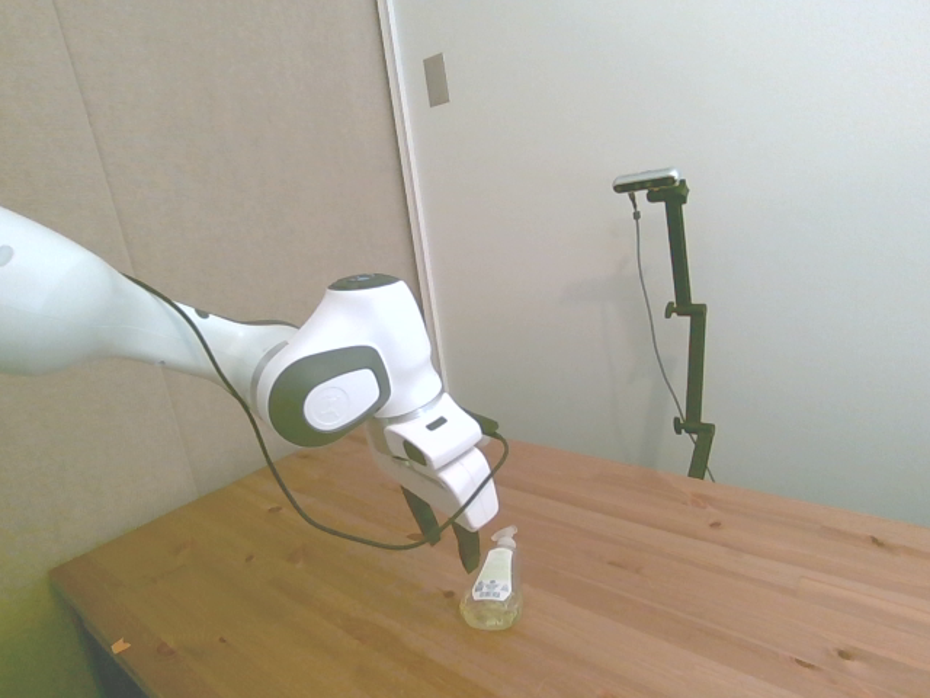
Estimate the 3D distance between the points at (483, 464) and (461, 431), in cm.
4.0
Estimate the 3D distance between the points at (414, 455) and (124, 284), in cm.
28.6
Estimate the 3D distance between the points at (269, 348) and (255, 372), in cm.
2.7
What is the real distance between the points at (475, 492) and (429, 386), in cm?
11.1
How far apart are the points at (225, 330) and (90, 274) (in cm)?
16.8
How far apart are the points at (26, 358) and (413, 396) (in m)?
0.300
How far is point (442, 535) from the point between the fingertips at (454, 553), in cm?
3.2
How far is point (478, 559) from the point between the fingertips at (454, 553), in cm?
4.2
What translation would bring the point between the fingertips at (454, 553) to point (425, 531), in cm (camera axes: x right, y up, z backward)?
-3.5, 2.2, -1.3
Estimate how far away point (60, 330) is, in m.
0.374
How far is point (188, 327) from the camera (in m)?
0.526
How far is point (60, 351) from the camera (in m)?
0.383
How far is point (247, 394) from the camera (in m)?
0.531
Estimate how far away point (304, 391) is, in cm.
47.7
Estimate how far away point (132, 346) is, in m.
0.492
